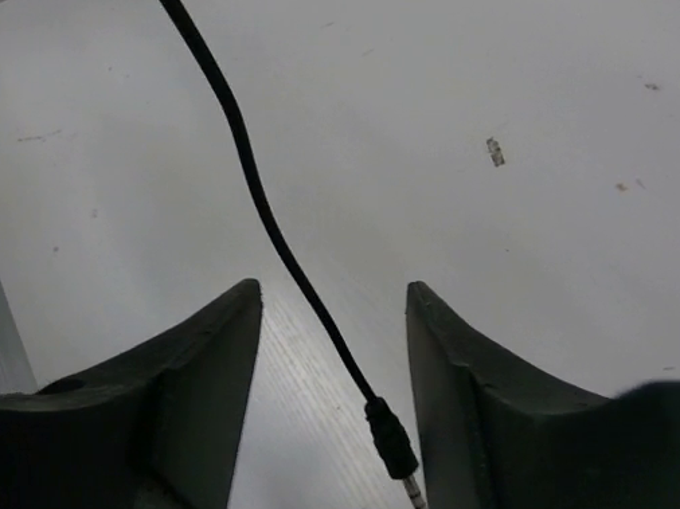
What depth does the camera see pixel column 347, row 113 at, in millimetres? 474 mm
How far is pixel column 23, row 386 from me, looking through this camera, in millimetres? 367 mm
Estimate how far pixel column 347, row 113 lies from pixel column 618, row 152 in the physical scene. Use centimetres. 23.3 cm
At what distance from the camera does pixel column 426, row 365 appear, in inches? 4.3 in
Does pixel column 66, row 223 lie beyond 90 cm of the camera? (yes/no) No
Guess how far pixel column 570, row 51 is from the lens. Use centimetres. 49.3 cm
